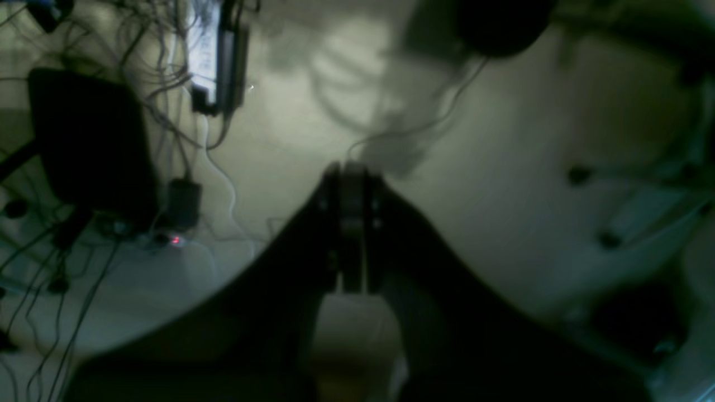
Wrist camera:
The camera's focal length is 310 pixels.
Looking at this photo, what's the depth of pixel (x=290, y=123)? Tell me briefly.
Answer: The depth is 24.1 centimetres.
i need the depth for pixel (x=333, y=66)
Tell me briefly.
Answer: Estimated at 22.1 centimetres.
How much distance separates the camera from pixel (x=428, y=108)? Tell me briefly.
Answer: The camera is 23.8 centimetres from pixel (x=428, y=108).
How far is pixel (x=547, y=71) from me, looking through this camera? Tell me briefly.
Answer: 22.6 centimetres from the camera.
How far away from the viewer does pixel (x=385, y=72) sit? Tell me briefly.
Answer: Roughly 22.4 centimetres from the viewpoint.
